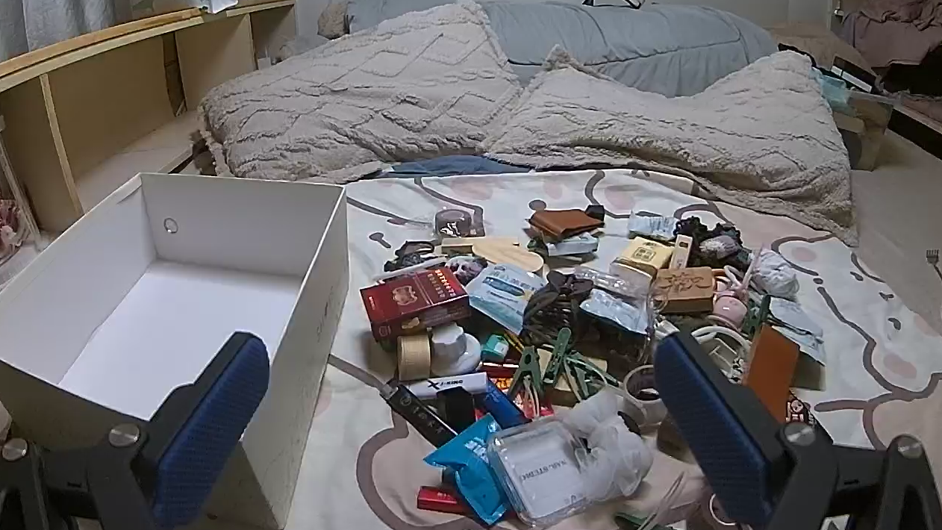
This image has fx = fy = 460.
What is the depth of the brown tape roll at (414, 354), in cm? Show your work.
Real size ≈ 4.0 cm
Edges: (414, 334), (414, 380)
Size in pixels = 380 − 334 = 46 px
Depth = focal length × real size / size in pixels = 460 × 4.0 / 46 = 40.0 cm
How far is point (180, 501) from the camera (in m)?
0.060
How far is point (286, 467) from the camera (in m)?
0.254
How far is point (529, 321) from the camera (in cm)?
40.6
